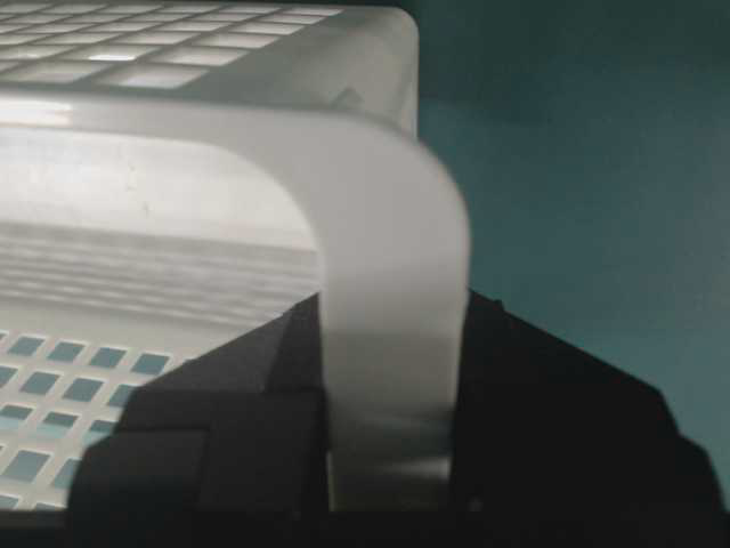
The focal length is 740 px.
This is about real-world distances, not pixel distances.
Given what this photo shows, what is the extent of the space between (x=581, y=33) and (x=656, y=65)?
0.065 feet

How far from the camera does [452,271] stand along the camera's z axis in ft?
0.322

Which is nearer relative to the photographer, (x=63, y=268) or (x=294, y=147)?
(x=294, y=147)

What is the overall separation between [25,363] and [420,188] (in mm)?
192

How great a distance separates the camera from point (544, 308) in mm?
221

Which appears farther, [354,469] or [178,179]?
[178,179]

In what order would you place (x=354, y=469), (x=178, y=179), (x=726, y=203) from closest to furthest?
(x=354, y=469) < (x=726, y=203) < (x=178, y=179)

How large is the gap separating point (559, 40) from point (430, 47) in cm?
3.2

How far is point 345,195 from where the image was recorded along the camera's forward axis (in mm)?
96

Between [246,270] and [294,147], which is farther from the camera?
[246,270]

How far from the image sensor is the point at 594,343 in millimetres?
224

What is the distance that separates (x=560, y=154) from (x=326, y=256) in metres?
0.115

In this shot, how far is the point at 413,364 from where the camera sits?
0.341 ft

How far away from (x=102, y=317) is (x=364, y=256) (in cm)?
18.0

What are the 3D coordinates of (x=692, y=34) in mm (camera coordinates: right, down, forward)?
(78, -58, 173)

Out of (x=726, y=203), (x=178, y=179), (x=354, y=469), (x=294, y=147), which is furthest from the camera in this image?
(x=178, y=179)

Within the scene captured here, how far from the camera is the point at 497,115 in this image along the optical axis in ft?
0.636

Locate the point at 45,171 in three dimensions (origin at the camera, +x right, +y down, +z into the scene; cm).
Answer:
(-9.9, -3.5, 23.3)

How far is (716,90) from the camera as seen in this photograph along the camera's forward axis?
17.8 centimetres

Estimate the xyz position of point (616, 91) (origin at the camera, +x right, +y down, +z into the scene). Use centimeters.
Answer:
(6.3, -4.8, 18.4)

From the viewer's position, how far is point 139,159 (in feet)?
0.729

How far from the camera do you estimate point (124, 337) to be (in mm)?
248

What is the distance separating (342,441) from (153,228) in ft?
0.480
